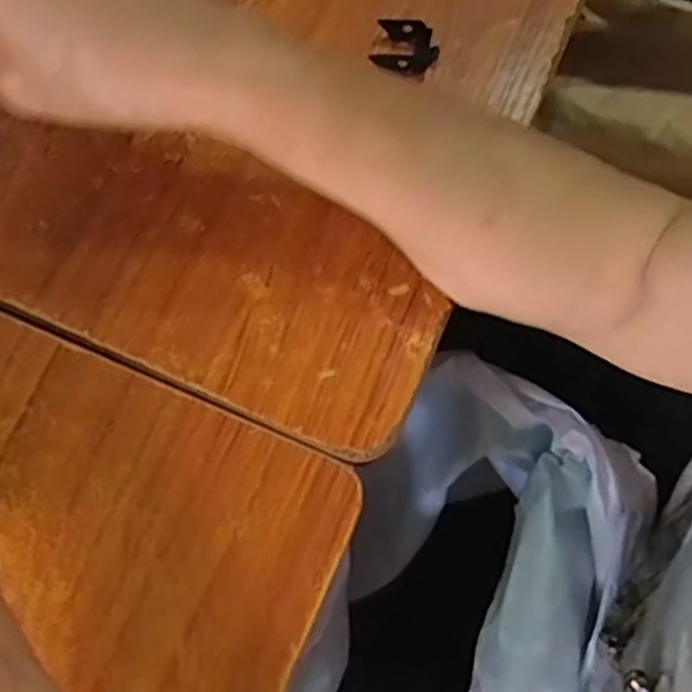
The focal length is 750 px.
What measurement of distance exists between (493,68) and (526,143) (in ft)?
0.290

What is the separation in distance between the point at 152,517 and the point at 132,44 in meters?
0.194

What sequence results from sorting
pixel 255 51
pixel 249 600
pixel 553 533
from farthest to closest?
pixel 553 533 → pixel 249 600 → pixel 255 51

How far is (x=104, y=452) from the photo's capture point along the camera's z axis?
0.338 meters

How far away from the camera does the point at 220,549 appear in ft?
1.076

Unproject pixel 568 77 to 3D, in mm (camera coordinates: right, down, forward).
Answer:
(261, -314, 877)

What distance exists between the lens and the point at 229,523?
33.1 centimetres

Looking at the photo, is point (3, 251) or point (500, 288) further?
point (3, 251)

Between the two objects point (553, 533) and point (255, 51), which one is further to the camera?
point (553, 533)

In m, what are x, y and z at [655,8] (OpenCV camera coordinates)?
(0.323, -0.352, 0.781)

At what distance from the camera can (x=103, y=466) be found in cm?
33.7

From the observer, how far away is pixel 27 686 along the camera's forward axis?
0.911 ft

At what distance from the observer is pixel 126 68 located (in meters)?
0.273

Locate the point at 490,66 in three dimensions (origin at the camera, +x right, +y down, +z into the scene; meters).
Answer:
(0.074, -0.144, 0.384)

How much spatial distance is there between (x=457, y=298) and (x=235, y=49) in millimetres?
142

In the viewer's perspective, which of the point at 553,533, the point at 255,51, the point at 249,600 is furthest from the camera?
the point at 553,533

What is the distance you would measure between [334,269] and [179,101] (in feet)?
0.359

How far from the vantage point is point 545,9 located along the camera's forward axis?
0.389 m

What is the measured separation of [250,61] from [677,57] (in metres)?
0.722

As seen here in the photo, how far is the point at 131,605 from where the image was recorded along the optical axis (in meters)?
0.323

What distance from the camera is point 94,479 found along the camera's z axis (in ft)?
1.099

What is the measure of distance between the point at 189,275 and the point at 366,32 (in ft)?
0.517

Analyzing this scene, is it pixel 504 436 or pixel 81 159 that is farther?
pixel 504 436
